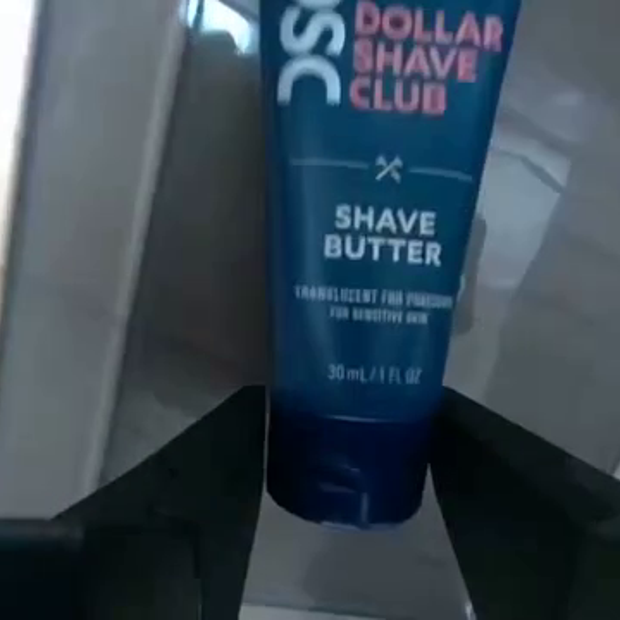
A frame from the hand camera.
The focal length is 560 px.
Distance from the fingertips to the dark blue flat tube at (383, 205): 2 inches.
